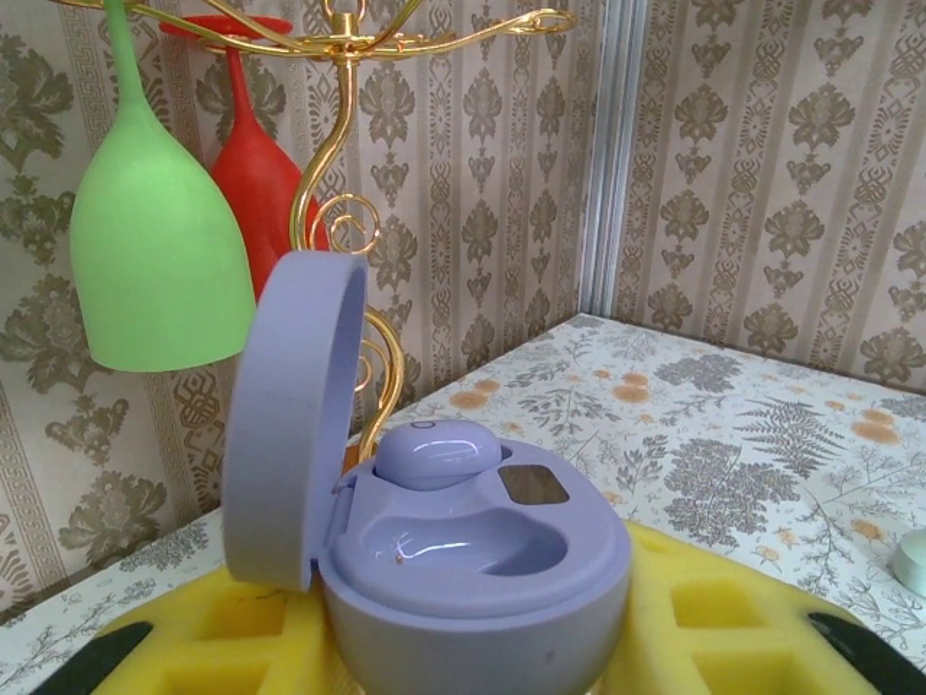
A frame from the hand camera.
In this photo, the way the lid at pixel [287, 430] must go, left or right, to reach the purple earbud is right.
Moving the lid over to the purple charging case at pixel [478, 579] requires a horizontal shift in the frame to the right.
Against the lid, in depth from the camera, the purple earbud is farther.
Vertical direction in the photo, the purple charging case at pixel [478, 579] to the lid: up.
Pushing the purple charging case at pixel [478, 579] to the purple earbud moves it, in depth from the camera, farther
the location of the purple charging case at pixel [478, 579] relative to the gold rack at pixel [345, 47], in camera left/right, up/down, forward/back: 0.061 m right, 0.170 m down and 0.214 m back
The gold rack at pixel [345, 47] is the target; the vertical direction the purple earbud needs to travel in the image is up.
